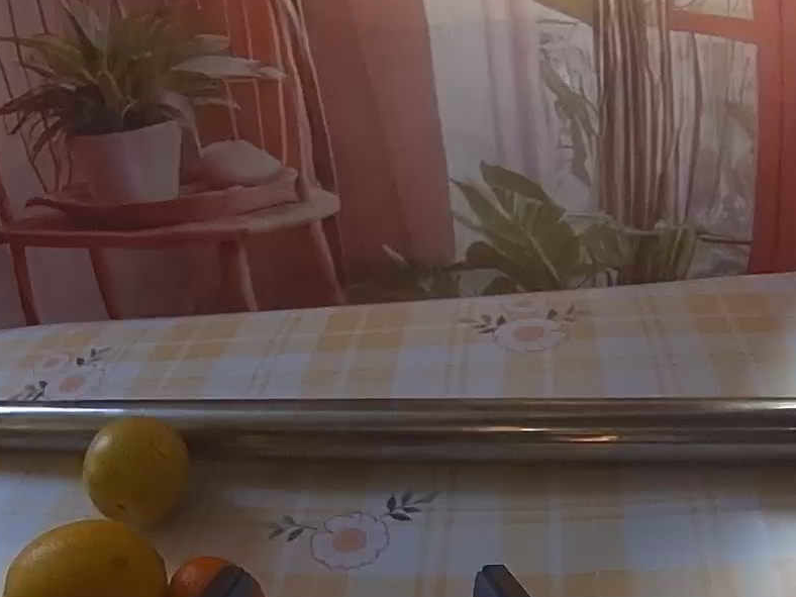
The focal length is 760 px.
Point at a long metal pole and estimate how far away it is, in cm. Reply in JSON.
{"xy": [681, 425], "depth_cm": 28.6}
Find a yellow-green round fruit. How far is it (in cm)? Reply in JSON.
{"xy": [81, 572], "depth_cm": 23.8}
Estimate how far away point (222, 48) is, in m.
0.646
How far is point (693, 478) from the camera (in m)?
0.289
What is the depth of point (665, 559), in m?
0.259
